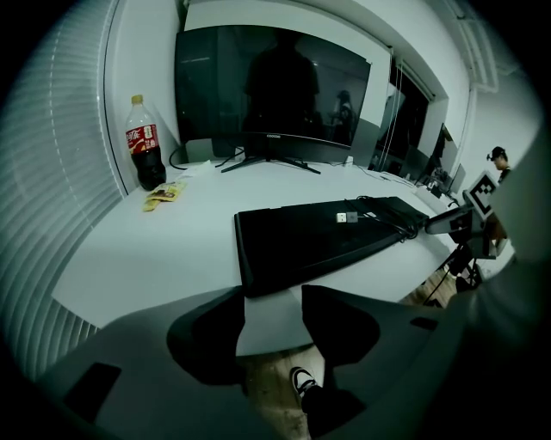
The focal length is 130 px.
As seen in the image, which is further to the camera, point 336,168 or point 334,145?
point 336,168

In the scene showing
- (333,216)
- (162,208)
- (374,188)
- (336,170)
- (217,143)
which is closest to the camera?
(333,216)

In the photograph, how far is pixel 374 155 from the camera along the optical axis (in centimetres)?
92.2

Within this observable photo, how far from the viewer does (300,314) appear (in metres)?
0.101

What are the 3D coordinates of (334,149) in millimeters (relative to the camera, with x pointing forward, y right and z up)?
(549, 285, 343)

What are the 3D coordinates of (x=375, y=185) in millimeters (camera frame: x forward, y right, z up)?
(439, 404, 145)

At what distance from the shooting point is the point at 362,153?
569 millimetres

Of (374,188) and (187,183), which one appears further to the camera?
(374,188)

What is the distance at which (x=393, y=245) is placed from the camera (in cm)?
17.5

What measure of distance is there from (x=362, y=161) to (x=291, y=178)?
52.9 cm

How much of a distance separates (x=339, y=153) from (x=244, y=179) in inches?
20.10

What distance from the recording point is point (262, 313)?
0.331 ft

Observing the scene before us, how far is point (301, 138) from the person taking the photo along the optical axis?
1.316 feet

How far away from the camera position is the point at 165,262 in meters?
0.129

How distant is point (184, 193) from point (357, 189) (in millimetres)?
486

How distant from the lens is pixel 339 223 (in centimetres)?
17.8

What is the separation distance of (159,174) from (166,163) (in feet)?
1.047
